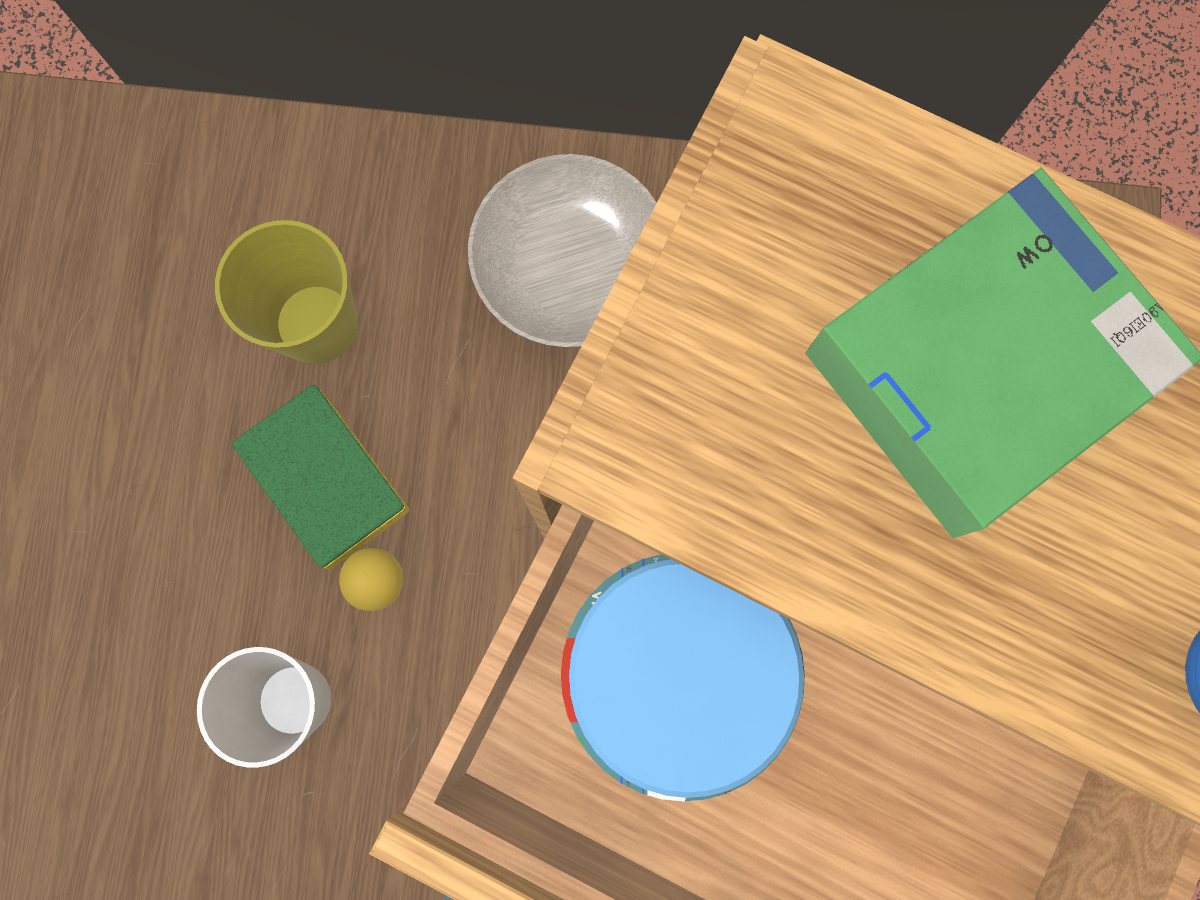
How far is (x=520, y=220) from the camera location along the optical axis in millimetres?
828

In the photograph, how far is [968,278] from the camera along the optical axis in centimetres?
36.3

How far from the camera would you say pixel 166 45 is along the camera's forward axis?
1.271m

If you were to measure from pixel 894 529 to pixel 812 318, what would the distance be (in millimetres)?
78

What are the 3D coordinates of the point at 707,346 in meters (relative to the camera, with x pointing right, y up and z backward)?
(0.037, 0.036, -0.394)

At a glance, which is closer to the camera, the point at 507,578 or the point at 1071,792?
the point at 1071,792

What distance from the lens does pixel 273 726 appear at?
30.34 inches

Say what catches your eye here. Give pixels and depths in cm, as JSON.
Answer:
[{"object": "cup", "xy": [261, 706], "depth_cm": 77.3}, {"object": "box", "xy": [1001, 355], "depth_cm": 35.8}]

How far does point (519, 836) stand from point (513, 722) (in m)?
0.084

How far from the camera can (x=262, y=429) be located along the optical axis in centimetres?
78.2

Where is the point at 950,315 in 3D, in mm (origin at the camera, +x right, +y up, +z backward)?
(111, 43, -361)

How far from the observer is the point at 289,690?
77.5 cm

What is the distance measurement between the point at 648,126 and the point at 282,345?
74.0cm

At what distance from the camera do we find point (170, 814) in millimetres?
765

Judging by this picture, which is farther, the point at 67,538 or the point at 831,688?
the point at 67,538

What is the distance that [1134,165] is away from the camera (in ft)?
5.624

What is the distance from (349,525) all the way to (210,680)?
13.6 cm
